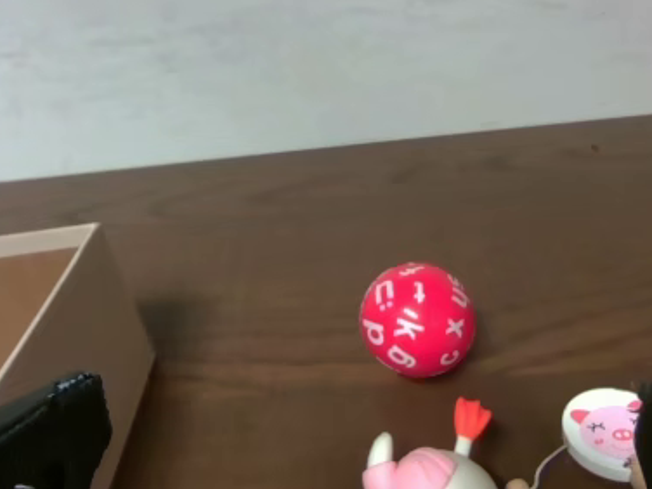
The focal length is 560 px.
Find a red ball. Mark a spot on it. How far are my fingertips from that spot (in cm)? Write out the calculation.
Where the fingertips would meet: pixel (363, 422), depth ≈ 9.5 cm
Red ball: pixel (417, 307), depth ≈ 28.4 cm
Forward = object depth - fingertip depth = 28.4 - 9.5 = 18.9 cm
Right of the fingertips ≈ 2.7 cm
Down from the fingertips ≈ 1.1 cm
Total distance = √(forward² + right² + down²) = √(18.9² + 2.7² + 1.1²) = 19.1 cm
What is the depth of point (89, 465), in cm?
9.2
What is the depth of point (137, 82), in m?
0.587
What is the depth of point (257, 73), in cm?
58.0
